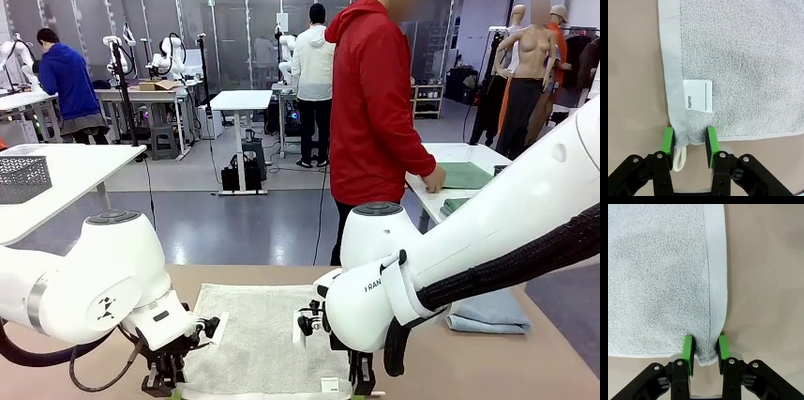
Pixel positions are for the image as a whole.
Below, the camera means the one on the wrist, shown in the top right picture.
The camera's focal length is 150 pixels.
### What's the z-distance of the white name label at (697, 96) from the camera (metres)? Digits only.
0.145

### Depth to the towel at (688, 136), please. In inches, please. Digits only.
6.4

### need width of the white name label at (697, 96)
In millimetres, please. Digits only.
26

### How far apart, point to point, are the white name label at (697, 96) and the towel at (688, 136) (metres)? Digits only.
0.047

